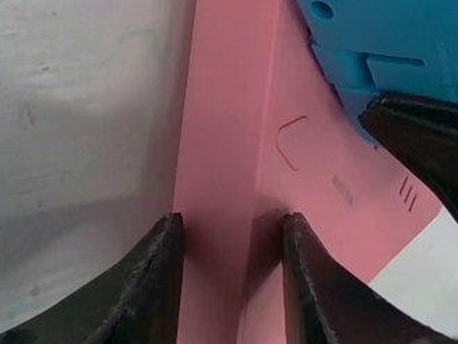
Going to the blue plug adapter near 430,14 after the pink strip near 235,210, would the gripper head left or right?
Right.
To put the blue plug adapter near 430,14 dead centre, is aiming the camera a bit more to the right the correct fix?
Yes.
